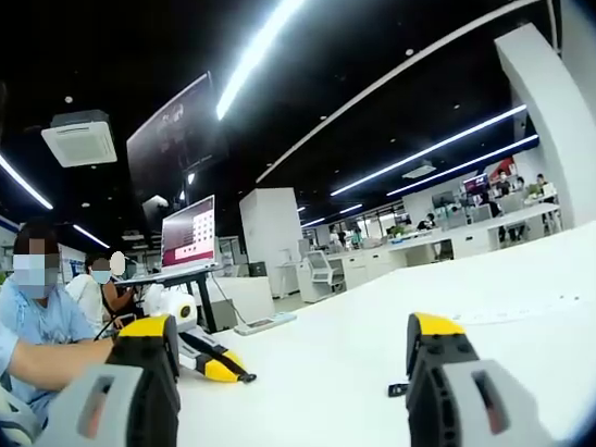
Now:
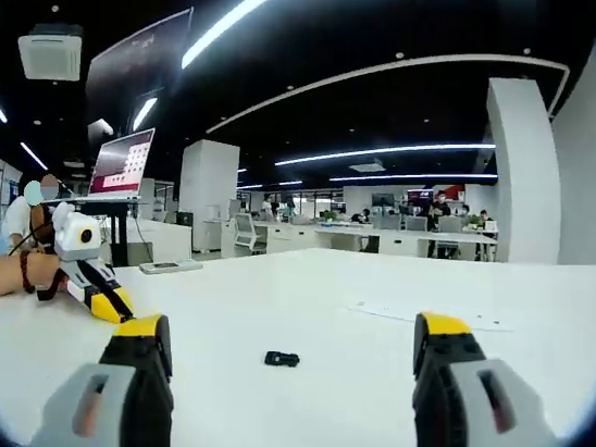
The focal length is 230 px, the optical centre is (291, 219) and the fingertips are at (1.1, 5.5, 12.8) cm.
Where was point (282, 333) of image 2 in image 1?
[390, 364]
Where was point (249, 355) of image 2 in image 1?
[370, 392]
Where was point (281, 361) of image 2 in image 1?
[401, 391]
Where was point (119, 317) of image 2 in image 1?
[236, 376]
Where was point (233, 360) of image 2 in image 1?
[357, 400]
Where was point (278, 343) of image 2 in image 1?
[393, 374]
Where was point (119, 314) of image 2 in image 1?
[235, 375]
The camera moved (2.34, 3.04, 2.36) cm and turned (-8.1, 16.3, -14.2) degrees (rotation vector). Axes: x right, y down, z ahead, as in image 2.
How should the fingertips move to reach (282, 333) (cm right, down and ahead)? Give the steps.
In image 1: (390, 364)
Lens distortion: too large to triangulate
Estimated depth ≈ 25.5 cm
Right of the camera ≈ -1.1 cm
Down from the camera ≈ 13.9 cm
Offset = (right, down, depth) - fingertips = (-1.1, 13.9, 25.5) - (1.1, 5.5, 12.8) = (-2.2, 8.4, 12.7) cm
Between the fingers? no
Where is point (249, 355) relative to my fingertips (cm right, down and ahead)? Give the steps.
In image 1: (370, 392)
Lens distortion: too large to triangulate
Estimated depth ≈ 20.2 cm
Right of the camera ≈ -4.3 cm
Down from the camera ≈ 13.9 cm
Offset = (right, down, depth) - fingertips = (-4.3, 13.9, 20.2) - (1.1, 5.5, 12.8) = (-5.4, 8.4, 7.4) cm
Between the fingers? no
